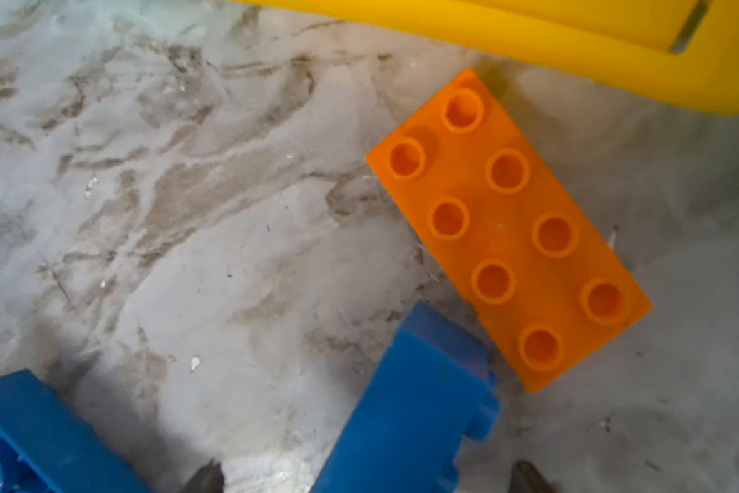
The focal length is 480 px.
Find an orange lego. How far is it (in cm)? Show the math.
Pixel: (521, 252)
Opposite edges: (417, 111), (593, 350)
Apparent size = sqrt((593 - 417)**2 + (350 - 111)**2) = 297 px
Physical size ~ 6.3 cm
Distance from the camera = focal length * physical size / apparent size = 480 * 6.3 / 297 = 10.2 cm
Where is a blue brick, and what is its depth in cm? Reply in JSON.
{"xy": [388, 475], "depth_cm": 9.2}
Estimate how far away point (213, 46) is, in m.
0.136
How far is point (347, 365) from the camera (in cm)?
12.5
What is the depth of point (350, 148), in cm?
12.7
